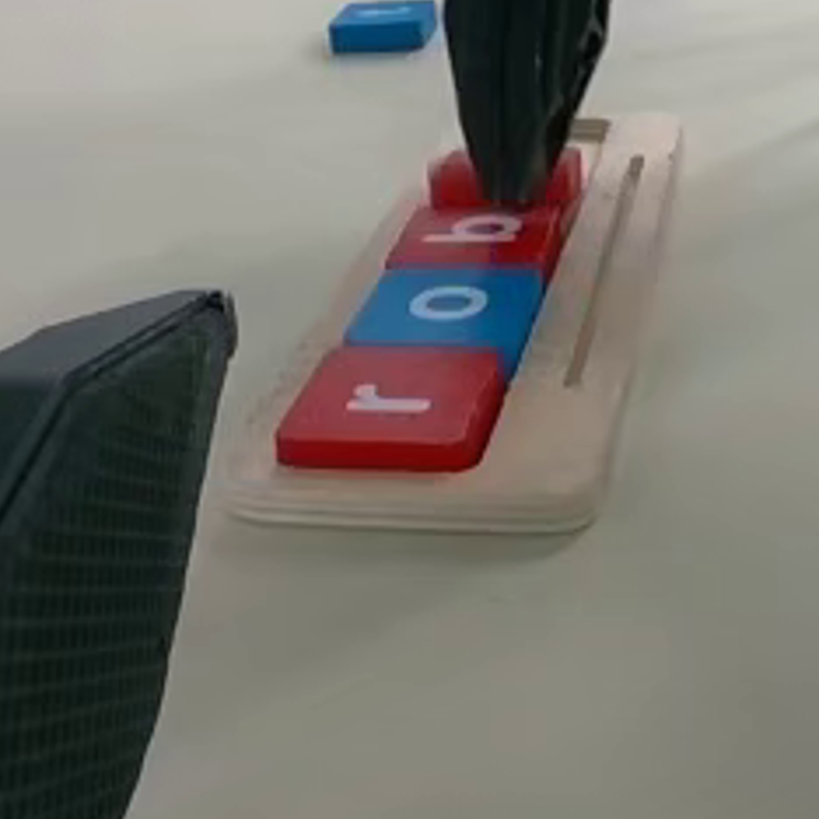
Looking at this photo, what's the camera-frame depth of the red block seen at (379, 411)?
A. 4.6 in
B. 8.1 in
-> B
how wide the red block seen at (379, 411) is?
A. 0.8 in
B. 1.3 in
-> B
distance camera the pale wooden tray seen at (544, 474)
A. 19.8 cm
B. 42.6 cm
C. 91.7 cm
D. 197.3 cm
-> A
